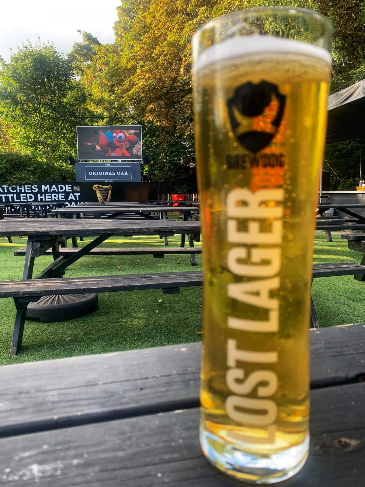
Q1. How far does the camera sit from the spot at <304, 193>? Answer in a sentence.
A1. Its depth is about 75.1 cm.

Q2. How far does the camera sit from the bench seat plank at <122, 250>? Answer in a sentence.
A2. Its depth is about 331.0 cm.

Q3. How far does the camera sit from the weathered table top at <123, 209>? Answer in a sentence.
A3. Its depth is about 455.0 cm.

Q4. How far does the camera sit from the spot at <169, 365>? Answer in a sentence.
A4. Its depth is about 93.5 cm.

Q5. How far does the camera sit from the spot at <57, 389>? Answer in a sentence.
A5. Its depth is about 88.1 cm.

